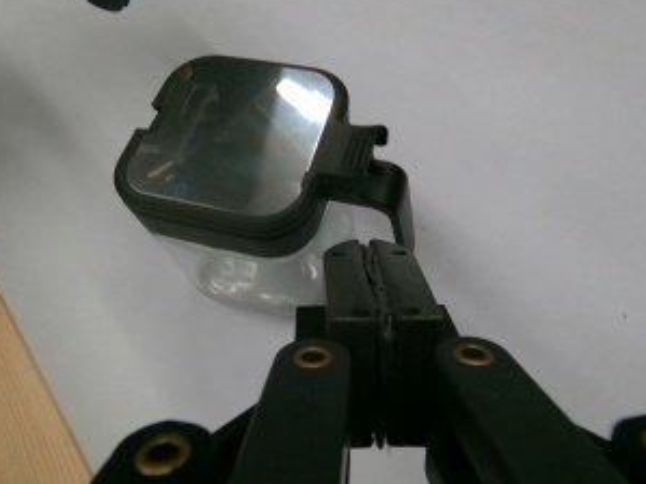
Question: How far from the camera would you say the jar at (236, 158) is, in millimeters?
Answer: Looking through the camera, the jar at (236, 158) is about 163 mm away.

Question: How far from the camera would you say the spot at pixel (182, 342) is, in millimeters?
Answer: Looking through the camera, the spot at pixel (182, 342) is about 226 mm away.

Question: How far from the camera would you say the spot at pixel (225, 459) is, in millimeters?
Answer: Looking through the camera, the spot at pixel (225, 459) is about 60 mm away.

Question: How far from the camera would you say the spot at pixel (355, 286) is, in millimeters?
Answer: Looking through the camera, the spot at pixel (355, 286) is about 91 mm away.

